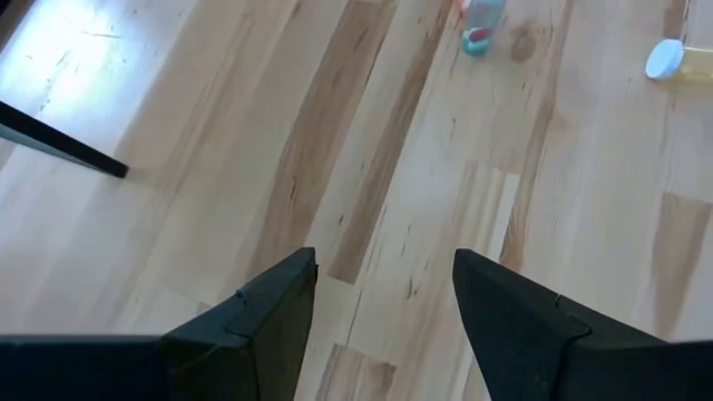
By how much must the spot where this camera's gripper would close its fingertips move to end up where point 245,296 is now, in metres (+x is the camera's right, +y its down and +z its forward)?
(-0.033, 0.000, -0.038)

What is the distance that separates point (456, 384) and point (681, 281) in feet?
0.525

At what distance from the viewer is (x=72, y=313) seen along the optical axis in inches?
10.05

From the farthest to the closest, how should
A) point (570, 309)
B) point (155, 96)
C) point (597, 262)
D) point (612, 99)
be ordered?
point (155, 96) > point (612, 99) > point (597, 262) > point (570, 309)

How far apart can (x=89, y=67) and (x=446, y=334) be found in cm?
36.4

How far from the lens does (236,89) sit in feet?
0.965

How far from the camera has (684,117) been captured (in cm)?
25.8

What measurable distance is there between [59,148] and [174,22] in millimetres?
155

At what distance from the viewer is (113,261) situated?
26.3 cm

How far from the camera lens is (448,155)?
0.265 m

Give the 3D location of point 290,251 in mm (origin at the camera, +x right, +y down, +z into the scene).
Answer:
(-49, 34, 255)

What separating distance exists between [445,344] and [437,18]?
25.3 centimetres

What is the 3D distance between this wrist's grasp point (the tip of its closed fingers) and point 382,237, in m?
0.144

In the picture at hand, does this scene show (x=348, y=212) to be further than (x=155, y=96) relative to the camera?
No

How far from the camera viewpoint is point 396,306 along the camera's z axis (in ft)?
0.788

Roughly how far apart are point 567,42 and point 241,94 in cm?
26.3

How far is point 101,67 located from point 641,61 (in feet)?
1.444

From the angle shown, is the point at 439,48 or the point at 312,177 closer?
the point at 312,177

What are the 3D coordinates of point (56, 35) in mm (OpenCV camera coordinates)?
(-274, -153, 323)

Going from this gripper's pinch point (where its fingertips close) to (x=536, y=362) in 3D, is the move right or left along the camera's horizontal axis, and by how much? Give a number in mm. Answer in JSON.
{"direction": "right", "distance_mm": 23}

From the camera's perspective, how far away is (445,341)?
0.232 m

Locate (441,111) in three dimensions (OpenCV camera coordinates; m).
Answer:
(0.063, -0.070, 0.274)

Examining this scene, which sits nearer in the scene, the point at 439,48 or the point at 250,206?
the point at 250,206

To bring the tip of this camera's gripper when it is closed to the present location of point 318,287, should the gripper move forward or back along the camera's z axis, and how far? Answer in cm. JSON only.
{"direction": "forward", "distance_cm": 13.8}

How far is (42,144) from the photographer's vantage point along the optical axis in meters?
0.224

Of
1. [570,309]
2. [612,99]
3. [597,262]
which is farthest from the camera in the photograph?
[612,99]

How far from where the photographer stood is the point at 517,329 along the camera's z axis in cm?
7.3
